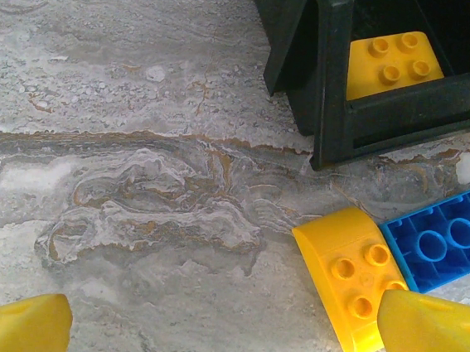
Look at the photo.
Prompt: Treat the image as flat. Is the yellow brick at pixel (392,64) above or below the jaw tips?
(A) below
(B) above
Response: B

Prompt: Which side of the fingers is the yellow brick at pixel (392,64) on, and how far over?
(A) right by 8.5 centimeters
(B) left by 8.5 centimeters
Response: A

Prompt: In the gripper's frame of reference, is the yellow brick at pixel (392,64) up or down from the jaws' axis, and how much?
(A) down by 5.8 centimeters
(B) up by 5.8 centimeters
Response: B

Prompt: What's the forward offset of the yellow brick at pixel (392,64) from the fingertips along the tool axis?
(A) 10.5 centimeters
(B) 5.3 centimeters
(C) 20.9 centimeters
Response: A

